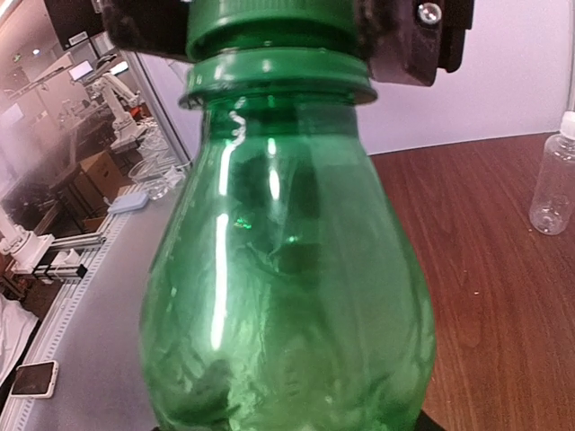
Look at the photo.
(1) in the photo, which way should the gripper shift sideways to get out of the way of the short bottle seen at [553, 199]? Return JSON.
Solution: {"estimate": "left"}
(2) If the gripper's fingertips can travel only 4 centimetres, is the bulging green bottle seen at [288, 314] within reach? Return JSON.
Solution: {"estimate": false}
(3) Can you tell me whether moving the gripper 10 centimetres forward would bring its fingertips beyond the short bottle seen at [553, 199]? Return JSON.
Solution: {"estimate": false}
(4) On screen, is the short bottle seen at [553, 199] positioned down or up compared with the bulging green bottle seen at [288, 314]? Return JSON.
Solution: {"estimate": "up"}
